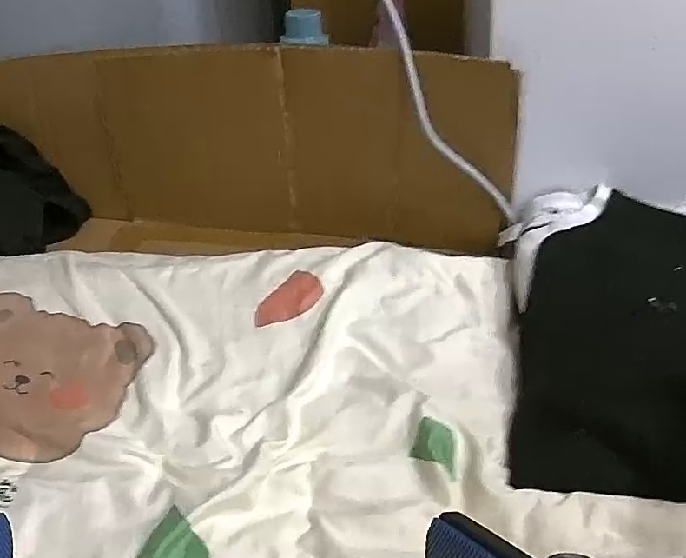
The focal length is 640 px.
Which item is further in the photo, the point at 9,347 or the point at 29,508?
the point at 9,347

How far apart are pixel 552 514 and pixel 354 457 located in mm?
145

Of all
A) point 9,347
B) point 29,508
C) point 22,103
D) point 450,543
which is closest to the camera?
point 450,543

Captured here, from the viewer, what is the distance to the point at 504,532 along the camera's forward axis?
1.322 feet

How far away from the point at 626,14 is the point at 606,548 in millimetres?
439

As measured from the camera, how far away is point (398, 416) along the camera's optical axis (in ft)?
1.558

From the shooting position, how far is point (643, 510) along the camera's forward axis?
40.0 centimetres

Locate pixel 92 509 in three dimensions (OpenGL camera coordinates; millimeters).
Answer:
(-170, -157, -408)

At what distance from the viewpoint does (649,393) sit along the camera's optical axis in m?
0.430

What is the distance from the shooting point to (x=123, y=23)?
0.675 meters

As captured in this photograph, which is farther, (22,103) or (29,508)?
(22,103)

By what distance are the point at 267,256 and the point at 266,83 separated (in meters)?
0.172

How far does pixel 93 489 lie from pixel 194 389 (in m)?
0.115

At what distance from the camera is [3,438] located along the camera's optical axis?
0.459 metres

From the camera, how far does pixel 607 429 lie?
0.428m

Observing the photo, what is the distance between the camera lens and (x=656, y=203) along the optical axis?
61.8 cm

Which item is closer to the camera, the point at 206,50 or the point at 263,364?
the point at 263,364

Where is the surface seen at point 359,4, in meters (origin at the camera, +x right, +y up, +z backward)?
(0.035, 0.381, -0.860)

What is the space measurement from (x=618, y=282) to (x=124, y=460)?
413 mm

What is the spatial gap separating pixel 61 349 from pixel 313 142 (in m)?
0.315

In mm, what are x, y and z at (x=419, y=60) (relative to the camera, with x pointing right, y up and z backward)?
(74, 197, -571)

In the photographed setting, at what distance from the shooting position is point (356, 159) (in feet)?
2.137

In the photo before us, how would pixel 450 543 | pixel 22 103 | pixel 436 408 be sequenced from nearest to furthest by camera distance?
1. pixel 450 543
2. pixel 436 408
3. pixel 22 103
